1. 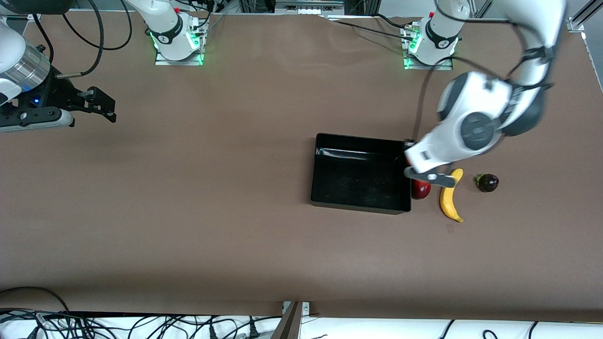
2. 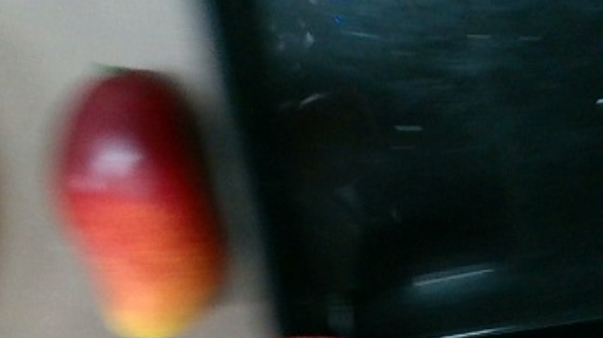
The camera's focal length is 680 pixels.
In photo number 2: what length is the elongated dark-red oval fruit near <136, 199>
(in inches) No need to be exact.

4 inches

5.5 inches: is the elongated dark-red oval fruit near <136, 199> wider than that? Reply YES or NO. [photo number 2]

NO

